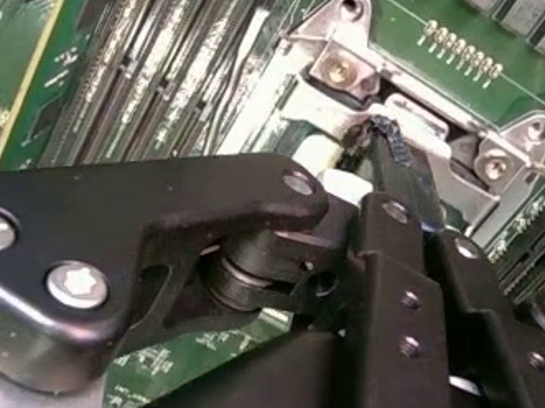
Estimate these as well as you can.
In camera coordinates, the point at (x=338, y=318) has a depth of 102 mm.
Comparing the point at (x=60, y=7) and the point at (x=236, y=40), the smaller distance from the camera belongs to the point at (x=60, y=7).
In camera coordinates, the point at (x=310, y=334) has a depth of 90 mm.
